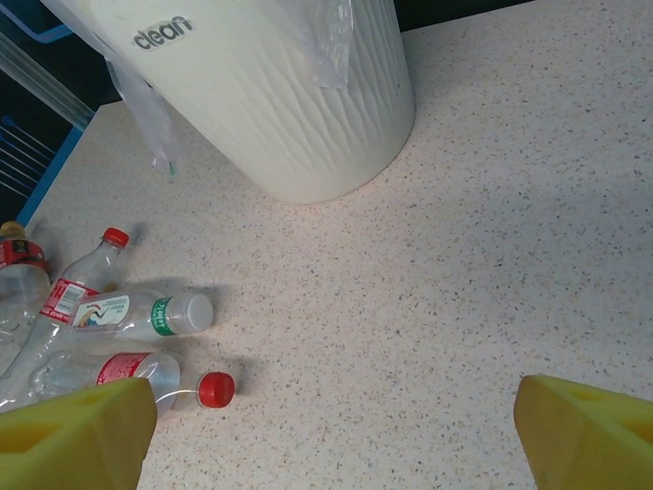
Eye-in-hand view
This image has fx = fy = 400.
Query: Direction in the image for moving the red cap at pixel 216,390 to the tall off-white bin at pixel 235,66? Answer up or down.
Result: Up.
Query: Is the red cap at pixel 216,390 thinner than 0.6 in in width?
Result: No.
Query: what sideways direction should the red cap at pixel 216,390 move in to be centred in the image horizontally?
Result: Right.
